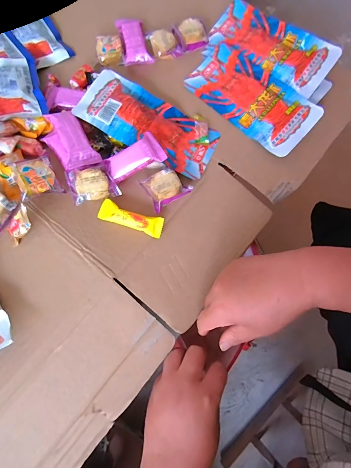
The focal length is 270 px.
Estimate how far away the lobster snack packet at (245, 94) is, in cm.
41.4
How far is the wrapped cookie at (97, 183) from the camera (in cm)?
35.5
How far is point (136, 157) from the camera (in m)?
0.353
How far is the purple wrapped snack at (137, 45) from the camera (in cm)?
43.6
